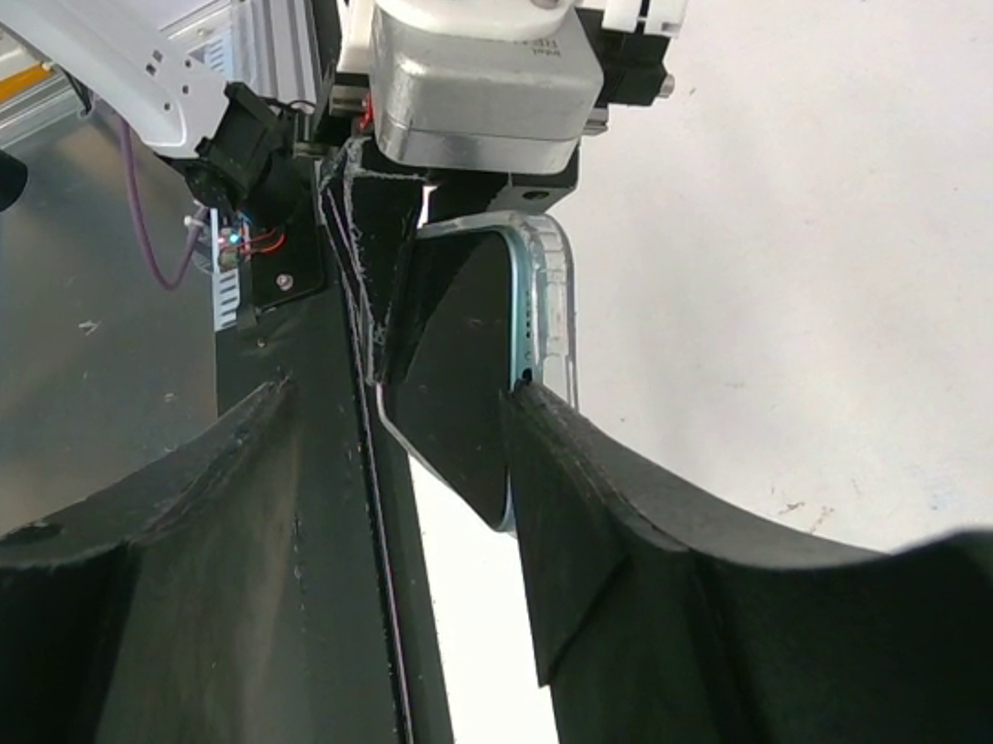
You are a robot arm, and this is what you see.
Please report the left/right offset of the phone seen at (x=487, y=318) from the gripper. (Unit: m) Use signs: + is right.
0.020
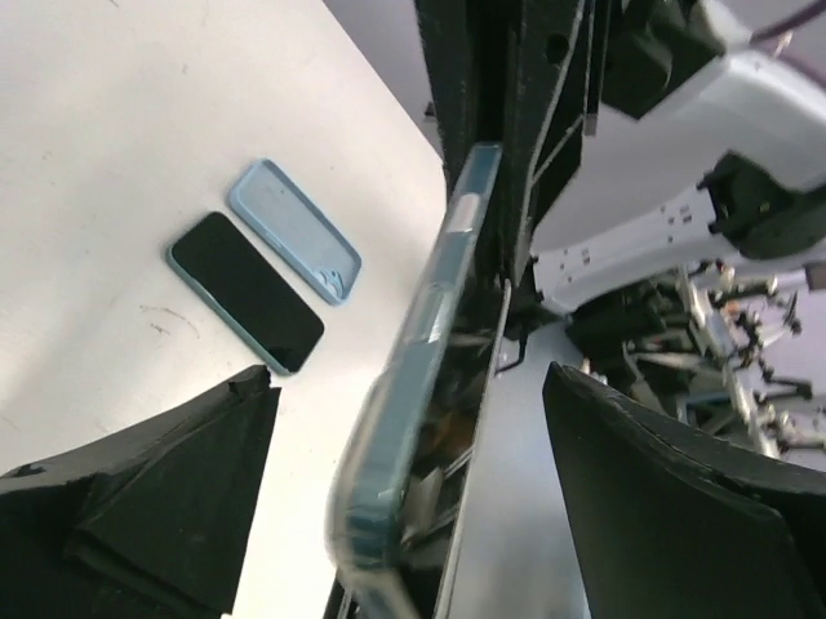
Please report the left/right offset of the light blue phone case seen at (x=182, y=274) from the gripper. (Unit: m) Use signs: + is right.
-0.185
